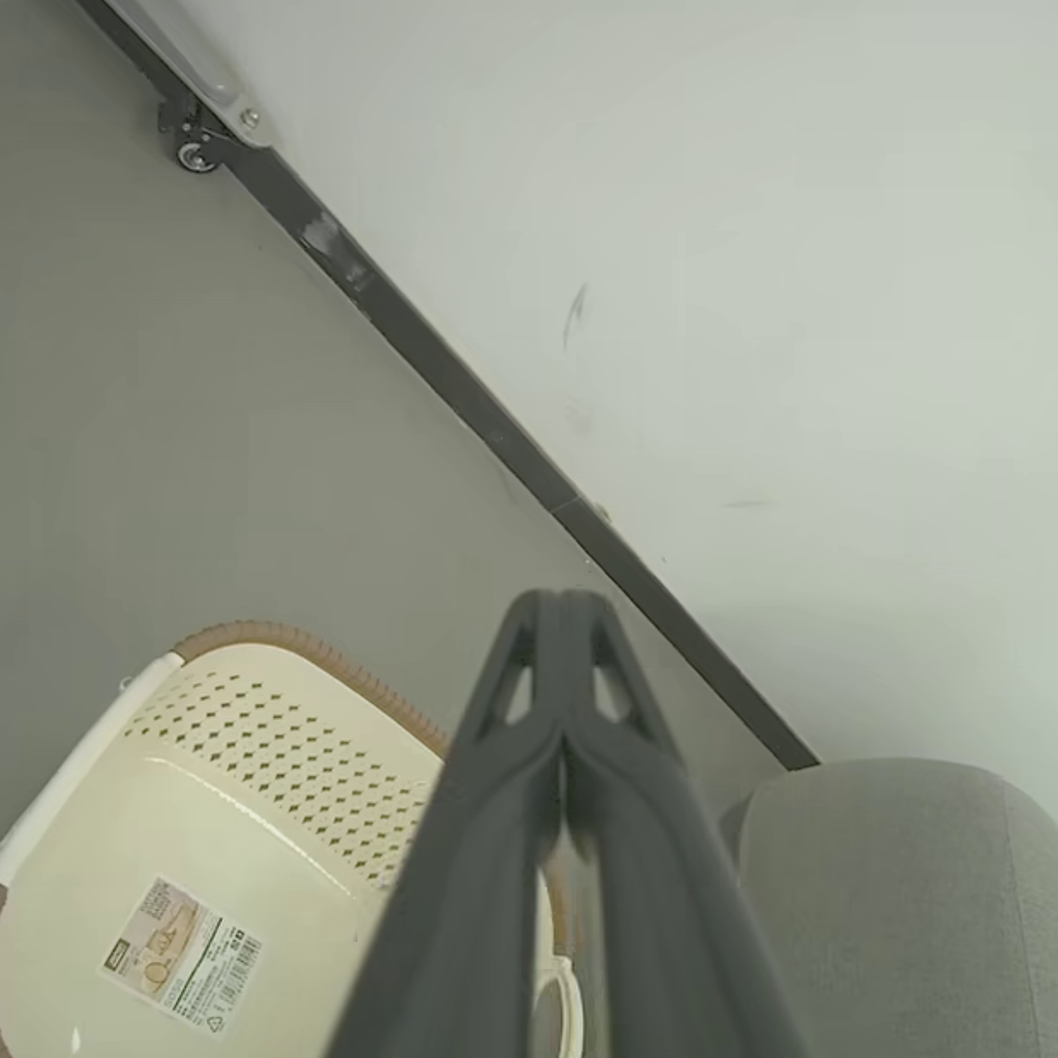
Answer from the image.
<question>Roughly how long would you say the paper label is? Use centimeters.</question>
<answer>8.3 centimeters</answer>
